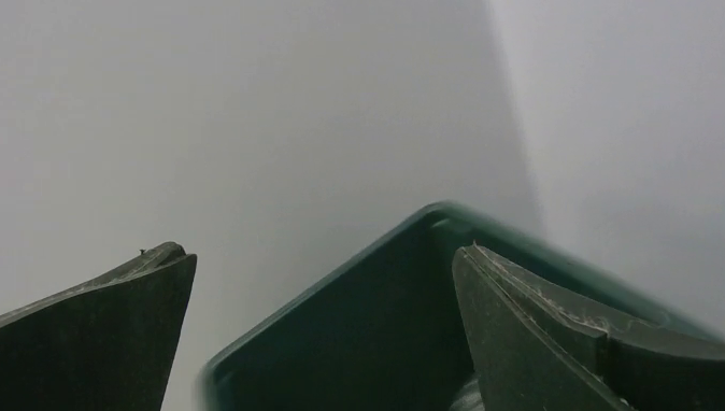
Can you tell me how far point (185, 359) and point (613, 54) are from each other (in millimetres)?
501

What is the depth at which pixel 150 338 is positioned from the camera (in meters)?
0.112

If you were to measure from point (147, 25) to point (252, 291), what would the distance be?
0.268 meters

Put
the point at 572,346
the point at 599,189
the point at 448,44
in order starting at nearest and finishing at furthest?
the point at 572,346, the point at 448,44, the point at 599,189

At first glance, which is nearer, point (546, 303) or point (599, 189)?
point (546, 303)

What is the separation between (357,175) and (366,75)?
0.103 metres

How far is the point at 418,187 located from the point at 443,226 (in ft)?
0.370

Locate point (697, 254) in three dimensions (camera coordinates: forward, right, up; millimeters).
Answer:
(480, 329, -48)

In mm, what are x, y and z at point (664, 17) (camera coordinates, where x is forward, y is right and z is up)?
(369, 232, 145)

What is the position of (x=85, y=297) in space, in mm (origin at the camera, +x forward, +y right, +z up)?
(89, -55, -18)

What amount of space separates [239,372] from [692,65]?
0.439 metres

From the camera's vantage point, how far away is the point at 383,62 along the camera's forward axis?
0.471 m

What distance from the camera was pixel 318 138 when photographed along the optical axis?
0.462 meters

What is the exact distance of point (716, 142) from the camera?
0.396 metres

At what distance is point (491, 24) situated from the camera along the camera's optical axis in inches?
20.43

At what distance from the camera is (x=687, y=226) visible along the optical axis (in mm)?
470

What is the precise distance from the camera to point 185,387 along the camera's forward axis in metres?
0.479

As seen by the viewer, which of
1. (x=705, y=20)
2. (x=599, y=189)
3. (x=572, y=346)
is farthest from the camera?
(x=599, y=189)

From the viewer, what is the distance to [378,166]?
19.86 inches

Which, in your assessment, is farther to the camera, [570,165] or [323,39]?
[570,165]

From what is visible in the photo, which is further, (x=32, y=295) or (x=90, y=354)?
(x=32, y=295)

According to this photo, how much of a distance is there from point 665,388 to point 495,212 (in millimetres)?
574

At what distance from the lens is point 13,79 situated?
0.328m
